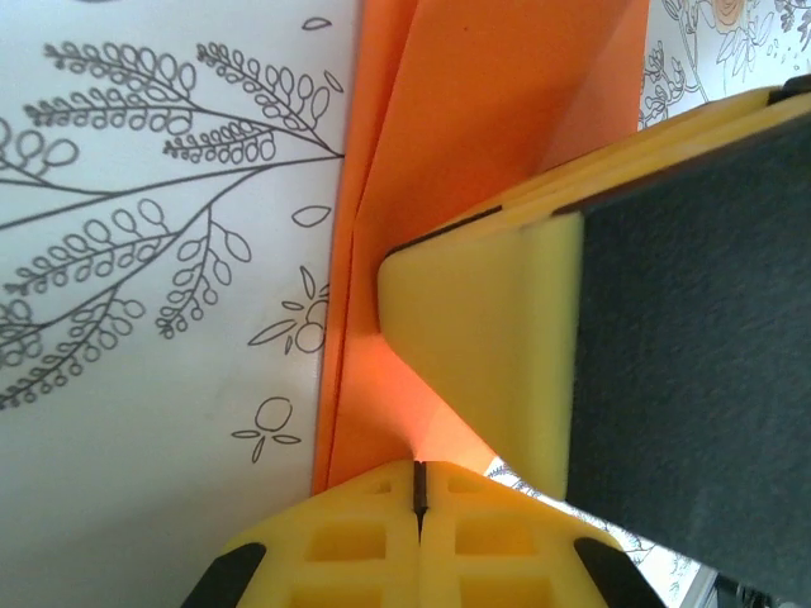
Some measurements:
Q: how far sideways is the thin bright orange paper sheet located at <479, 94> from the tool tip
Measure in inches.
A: 0.4 inches to the right
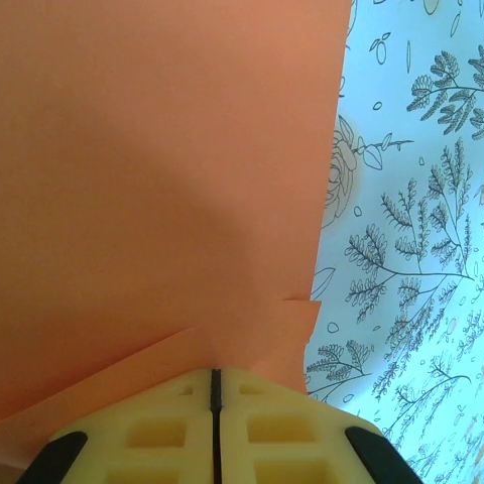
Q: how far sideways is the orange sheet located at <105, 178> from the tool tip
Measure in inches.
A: 0.7 inches to the left
